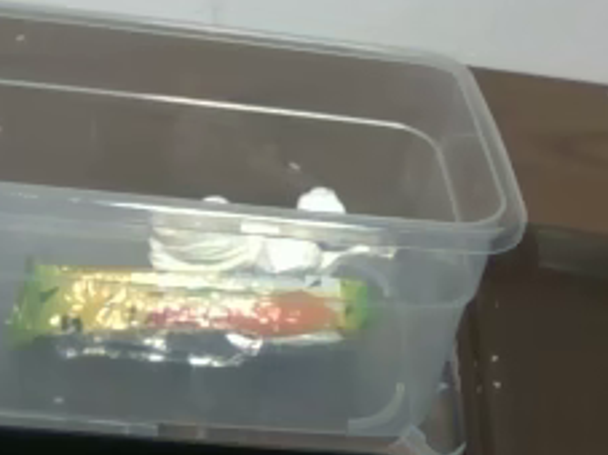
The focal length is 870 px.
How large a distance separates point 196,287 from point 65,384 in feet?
0.205

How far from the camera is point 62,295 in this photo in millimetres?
269

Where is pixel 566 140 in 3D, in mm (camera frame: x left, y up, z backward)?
(-162, 54, -530)

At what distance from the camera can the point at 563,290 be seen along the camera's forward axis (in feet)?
1.317

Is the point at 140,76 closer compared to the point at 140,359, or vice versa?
the point at 140,359

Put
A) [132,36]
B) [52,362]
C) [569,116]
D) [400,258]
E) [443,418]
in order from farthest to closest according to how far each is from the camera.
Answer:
1. [569,116]
2. [132,36]
3. [443,418]
4. [52,362]
5. [400,258]

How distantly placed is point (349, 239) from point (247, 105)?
0.144 m

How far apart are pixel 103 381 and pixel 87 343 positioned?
22 mm

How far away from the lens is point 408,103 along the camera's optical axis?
358 millimetres

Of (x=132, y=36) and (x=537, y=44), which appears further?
(x=537, y=44)

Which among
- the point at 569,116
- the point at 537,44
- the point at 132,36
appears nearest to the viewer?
the point at 132,36

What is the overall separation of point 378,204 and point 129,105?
118mm

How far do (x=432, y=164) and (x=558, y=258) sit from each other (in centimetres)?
10.3

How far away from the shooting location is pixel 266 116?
0.378 meters

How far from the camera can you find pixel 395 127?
1.206 ft

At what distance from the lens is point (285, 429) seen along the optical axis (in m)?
0.304

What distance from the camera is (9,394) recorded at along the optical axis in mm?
294

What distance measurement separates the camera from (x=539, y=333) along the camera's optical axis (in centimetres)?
37.4

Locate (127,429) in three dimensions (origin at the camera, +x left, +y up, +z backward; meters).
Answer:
(0.059, -0.068, -0.298)

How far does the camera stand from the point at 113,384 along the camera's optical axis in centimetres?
30.6

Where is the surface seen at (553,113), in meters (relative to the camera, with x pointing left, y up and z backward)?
(-0.162, 0.074, -0.560)

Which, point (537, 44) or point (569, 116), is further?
point (537, 44)
